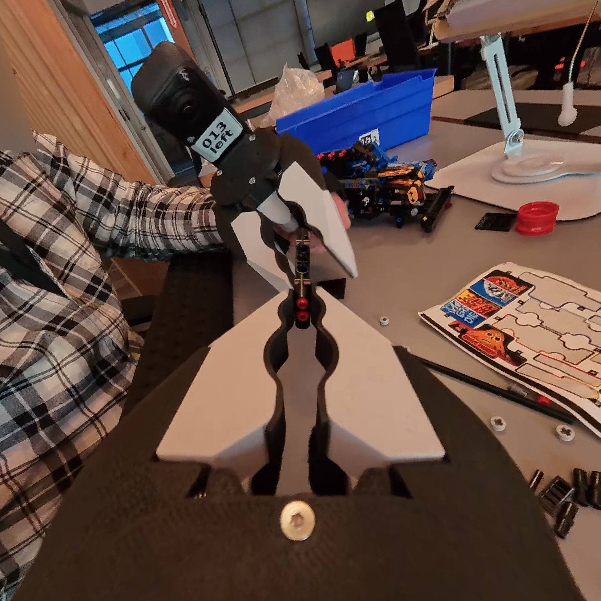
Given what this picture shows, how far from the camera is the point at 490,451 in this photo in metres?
0.06

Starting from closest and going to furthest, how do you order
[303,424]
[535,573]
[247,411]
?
[535,573] < [247,411] < [303,424]

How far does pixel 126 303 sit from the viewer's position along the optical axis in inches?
25.21

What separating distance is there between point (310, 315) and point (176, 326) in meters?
0.23

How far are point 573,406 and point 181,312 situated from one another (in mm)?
338

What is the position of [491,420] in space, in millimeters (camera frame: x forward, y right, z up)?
(166, 111, -70)

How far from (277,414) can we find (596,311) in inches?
9.91

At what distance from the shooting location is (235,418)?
0.07 metres

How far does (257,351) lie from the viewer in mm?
91

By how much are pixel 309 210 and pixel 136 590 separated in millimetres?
201

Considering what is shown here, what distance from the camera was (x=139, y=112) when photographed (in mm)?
5138

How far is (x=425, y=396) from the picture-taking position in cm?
7.6

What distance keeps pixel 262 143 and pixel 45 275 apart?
0.23m

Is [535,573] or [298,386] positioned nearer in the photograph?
[535,573]

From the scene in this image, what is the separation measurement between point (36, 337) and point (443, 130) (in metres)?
0.73

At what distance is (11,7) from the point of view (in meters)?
0.55

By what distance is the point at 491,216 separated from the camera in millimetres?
330

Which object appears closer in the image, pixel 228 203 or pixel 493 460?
pixel 493 460

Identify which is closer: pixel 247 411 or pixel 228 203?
pixel 247 411

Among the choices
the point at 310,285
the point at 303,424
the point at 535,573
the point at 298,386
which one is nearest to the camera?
the point at 535,573

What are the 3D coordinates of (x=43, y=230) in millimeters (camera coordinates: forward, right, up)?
(296, -255, 68)

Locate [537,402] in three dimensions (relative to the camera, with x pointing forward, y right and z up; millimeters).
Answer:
(168, 139, -60)

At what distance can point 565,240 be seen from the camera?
10.56 inches
